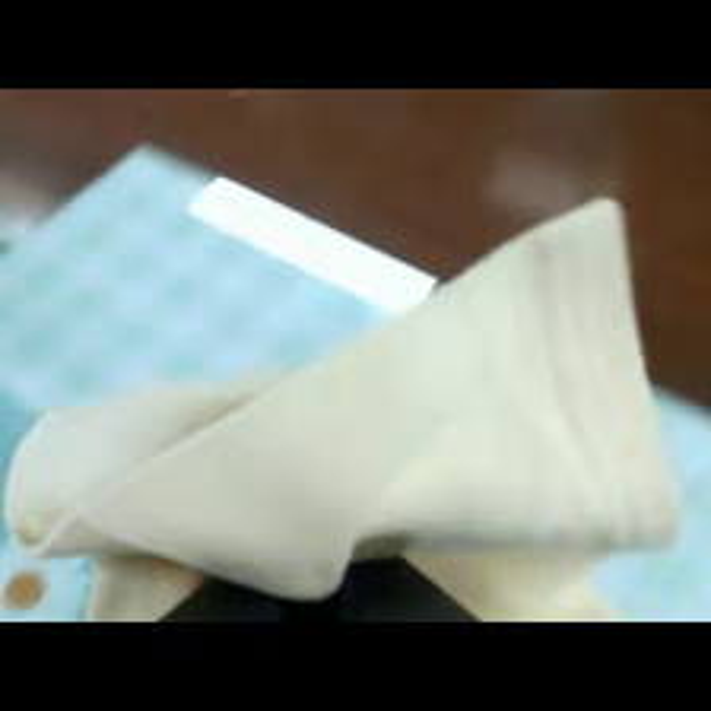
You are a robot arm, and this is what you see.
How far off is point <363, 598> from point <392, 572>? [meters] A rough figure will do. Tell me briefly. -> The distance is about 0.01 meters.
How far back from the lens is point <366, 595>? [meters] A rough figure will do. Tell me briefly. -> 0.15 meters, roughly.
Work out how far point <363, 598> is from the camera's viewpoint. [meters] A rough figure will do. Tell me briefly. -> Roughly 0.15 meters.
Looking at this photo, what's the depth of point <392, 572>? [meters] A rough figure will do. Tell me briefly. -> Somewhere near 0.15 meters.
